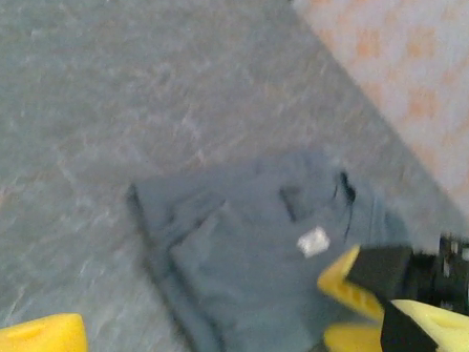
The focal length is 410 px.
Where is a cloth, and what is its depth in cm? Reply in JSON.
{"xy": [234, 273], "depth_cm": 33.5}
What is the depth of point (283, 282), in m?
0.343
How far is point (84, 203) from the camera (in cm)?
34.3
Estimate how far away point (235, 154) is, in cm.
45.5
